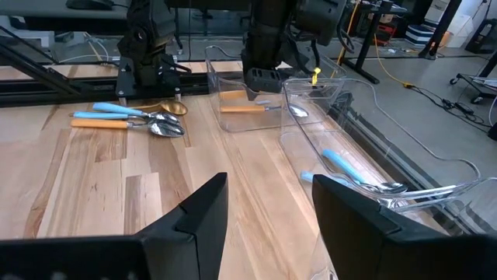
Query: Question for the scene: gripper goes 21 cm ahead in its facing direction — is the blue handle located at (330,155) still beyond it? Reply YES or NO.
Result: YES
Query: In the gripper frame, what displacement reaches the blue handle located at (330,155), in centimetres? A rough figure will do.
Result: right 12 cm, down 13 cm and forward 31 cm
